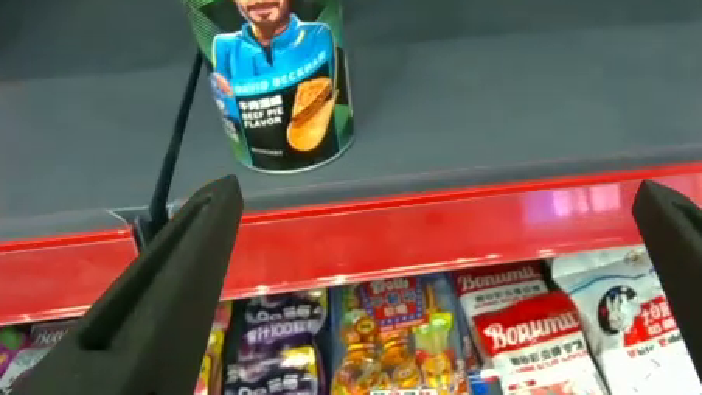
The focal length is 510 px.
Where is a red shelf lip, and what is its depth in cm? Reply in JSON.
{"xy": [319, 246], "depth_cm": 24.0}
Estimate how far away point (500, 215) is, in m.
0.245
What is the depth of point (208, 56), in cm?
21.7
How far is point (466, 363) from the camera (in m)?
0.605
